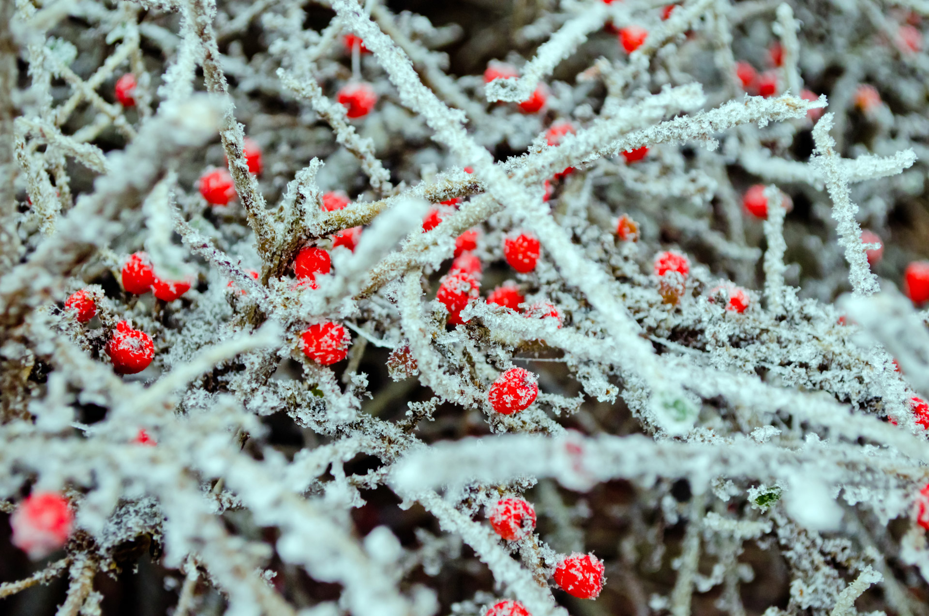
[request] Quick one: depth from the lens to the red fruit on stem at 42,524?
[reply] Its depth is about 8.9 cm.
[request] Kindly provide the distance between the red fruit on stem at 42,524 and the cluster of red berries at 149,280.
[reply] About 6.1 cm apart.
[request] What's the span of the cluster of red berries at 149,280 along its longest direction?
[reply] Probably 1.2 cm.
